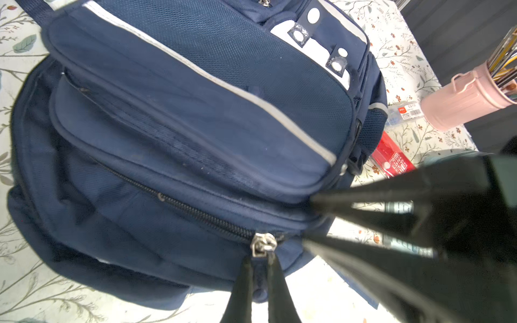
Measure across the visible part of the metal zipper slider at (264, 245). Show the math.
True size ≈ 1.4 cm
Edge pixels: (250, 245), (277, 245)
Size in pixels = 277 - 250 = 27 px
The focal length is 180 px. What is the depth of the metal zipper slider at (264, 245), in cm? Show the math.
Depth = focal length · true size / size in pixels = 180 · 1.4 / 27 = 9.3 cm
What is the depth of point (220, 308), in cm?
20.0
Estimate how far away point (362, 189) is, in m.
0.102
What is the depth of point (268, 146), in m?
0.114
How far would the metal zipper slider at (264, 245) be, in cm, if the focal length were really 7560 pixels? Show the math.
Depth = focal length · true size / size in pixels = 7560 · 1.4 / 27 = 392.0 cm
